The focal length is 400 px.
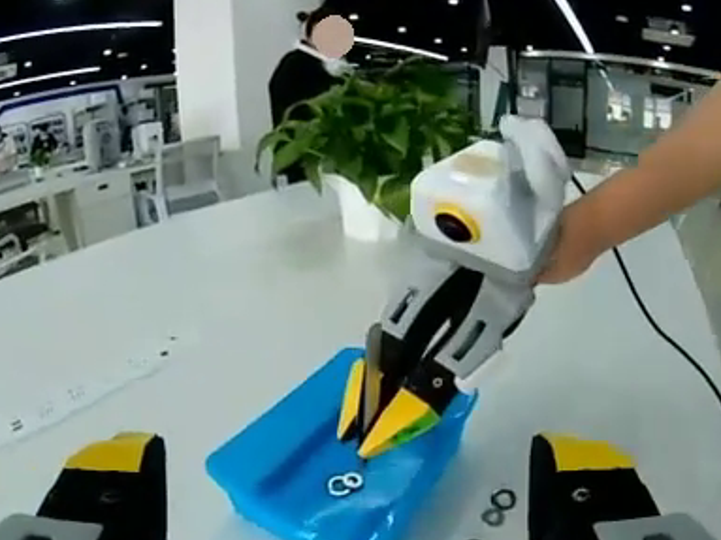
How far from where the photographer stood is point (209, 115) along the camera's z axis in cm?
306.4

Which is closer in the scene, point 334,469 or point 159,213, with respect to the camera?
point 334,469

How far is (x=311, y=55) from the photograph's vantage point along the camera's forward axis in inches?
55.56

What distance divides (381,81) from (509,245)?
571mm

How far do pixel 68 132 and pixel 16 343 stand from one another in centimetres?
571.1

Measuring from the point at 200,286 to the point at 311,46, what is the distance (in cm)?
123.1

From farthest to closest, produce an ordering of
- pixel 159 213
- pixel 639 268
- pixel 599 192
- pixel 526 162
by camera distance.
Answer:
pixel 159 213 → pixel 639 268 → pixel 599 192 → pixel 526 162

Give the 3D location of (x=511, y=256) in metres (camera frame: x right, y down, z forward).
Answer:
(0.076, -0.006, 0.191)

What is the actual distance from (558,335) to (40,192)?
2902 millimetres

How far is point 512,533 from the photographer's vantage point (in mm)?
207

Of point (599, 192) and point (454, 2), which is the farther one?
point (454, 2)

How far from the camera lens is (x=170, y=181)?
91.73 inches

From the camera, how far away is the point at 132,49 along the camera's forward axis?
441.5 centimetres

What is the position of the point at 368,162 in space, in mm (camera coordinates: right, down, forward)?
(13, -171, 617)

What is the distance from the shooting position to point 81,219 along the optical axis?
2008 millimetres

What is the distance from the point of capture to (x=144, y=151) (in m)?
2.945

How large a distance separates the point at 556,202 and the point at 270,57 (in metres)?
3.377

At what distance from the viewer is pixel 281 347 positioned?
43.0 centimetres

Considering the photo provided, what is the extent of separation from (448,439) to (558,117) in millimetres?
6237

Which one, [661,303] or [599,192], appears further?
[661,303]

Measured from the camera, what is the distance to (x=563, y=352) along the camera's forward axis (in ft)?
1.285

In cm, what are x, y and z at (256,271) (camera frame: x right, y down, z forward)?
(-16.8, 0.3, 63.2)

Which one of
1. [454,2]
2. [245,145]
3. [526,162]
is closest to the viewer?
[526,162]
